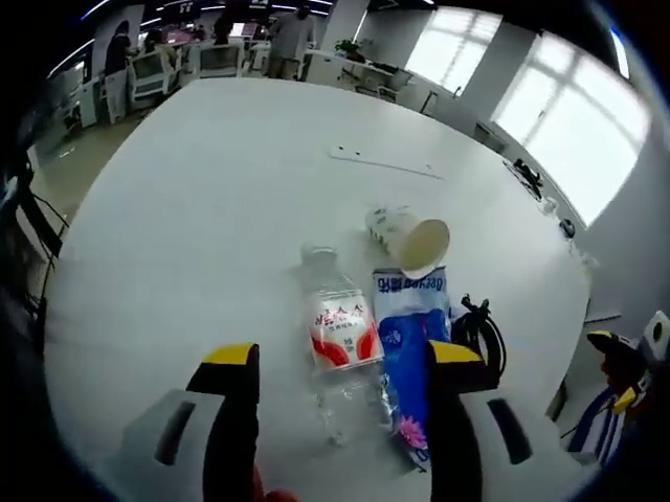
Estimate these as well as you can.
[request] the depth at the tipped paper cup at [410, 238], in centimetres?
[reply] That's 19.1 centimetres.
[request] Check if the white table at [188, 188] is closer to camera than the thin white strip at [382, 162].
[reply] yes
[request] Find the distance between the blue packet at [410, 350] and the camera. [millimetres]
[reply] Roughly 178 millimetres.
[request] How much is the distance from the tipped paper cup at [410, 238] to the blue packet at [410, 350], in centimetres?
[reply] Looks like 10.2 centimetres.
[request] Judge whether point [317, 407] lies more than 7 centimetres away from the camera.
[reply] yes
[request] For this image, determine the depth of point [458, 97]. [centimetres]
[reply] Roughly 233.4 centimetres from the viewpoint.
